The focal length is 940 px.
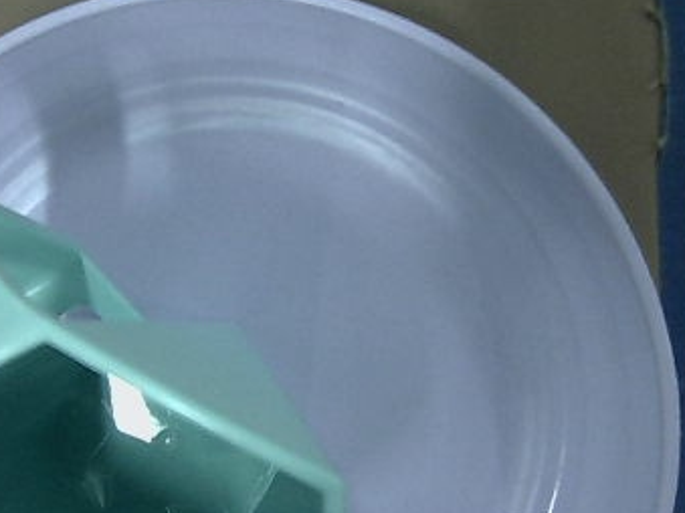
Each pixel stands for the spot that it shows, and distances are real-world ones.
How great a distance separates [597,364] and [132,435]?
0.110 metres

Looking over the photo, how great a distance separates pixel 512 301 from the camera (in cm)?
22.3

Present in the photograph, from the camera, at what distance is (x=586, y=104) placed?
0.230m

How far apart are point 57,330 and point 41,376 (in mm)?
84

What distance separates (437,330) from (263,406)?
74 mm

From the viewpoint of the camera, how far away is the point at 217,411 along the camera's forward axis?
124 mm

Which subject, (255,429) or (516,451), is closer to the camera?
(255,429)

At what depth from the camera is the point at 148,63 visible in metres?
0.209

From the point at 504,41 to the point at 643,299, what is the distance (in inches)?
2.72

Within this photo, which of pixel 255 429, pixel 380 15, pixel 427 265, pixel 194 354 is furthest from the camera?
pixel 427 265

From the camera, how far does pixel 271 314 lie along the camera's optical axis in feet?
0.741

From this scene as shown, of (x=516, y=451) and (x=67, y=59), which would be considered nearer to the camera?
(x=67, y=59)

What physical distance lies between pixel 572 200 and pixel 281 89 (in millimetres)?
70

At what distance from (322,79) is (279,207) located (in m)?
0.032

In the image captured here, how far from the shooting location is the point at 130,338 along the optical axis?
14.2cm

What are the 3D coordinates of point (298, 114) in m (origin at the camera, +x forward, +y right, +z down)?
(0.218, -0.010, -0.033)

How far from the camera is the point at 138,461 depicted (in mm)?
225

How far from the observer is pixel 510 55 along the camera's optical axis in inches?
8.98

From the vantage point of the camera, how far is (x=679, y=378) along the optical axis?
0.772 feet

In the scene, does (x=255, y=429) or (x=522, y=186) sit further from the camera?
(x=522, y=186)

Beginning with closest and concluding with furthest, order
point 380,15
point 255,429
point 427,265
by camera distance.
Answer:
point 255,429, point 380,15, point 427,265

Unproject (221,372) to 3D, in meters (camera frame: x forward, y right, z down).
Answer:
(0.172, -0.022, 0.021)

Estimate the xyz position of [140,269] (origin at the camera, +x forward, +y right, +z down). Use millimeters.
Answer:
(223, -49, 3)
